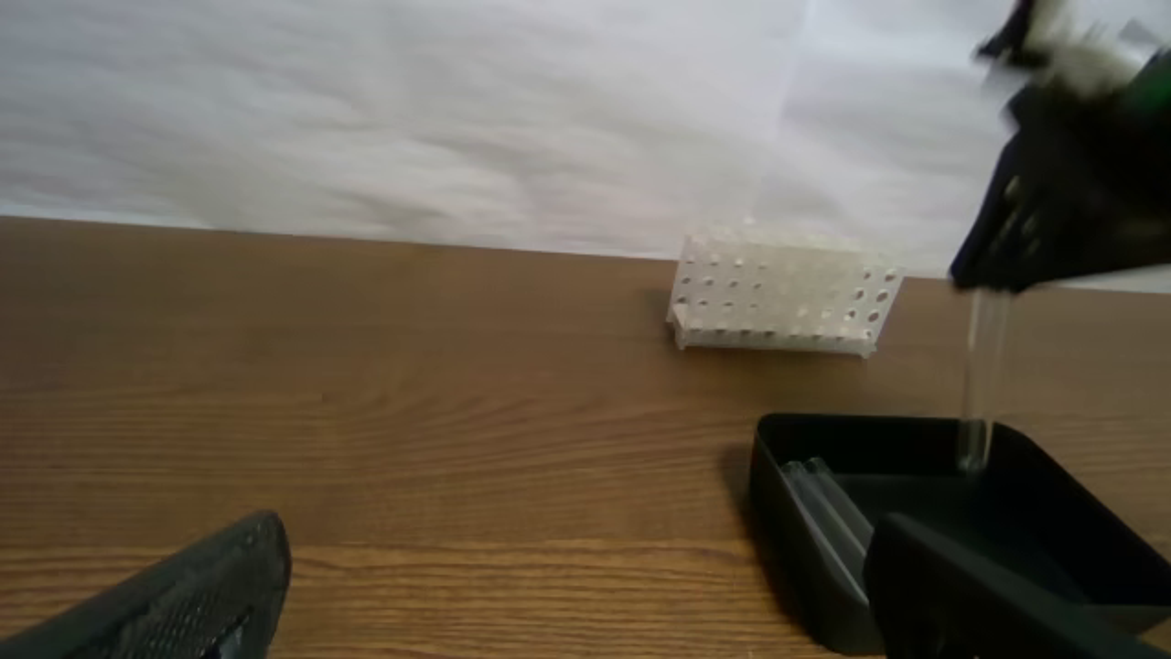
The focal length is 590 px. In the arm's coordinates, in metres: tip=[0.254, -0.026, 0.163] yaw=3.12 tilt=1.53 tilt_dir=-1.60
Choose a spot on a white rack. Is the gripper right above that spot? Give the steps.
White rack: at (784, 299)
Going straight down, the gripper lands: below the picture
Error right in the picture ≈ 0.178 m
Error up in the picture ≈ 0.377 m
Picture right, in the arm's axes = (cos(yaw), sin(yaw)) = (cos(3.12), sin(3.12)) = (-1.000, 0.022)
Picture up, in the arm's axes = (-sin(yaw), cos(yaw)) = (-0.022, -1.000)
Move = error right * picture right + error up * picture up = 0.178 * (-1.000, 0.022) + 0.377 * (-0.022, -1.000) = (-0.186, -0.373) m
New position = tip + move = (0.254, -0.026) + (-0.186, -0.373) = (0.068, -0.399) m
Distance to move = sqrt((-0.186)^2 + (-0.373)^2) = 0.417 m
Lined up (within 0.02 m)? 0.417 >= 0.02, so no
